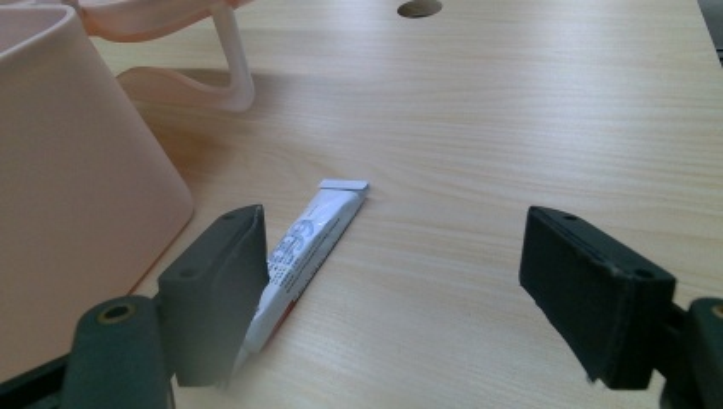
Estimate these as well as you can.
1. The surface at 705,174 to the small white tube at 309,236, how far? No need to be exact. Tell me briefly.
roughly 9 inches
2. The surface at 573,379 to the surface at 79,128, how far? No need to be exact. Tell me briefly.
roughly 9 inches
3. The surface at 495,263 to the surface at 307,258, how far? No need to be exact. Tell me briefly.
roughly 4 inches
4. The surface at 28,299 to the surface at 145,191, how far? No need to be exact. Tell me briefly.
roughly 3 inches
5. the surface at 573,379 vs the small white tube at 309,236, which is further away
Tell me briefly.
That's the small white tube at 309,236.
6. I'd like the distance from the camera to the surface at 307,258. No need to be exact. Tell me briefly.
The camera is 8 inches from the surface at 307,258.
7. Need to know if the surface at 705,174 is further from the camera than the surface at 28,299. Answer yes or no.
Yes
